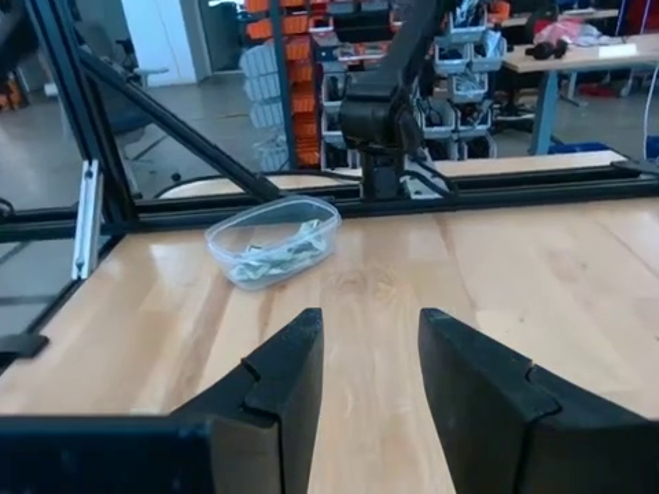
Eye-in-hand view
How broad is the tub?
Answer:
14.6 centimetres
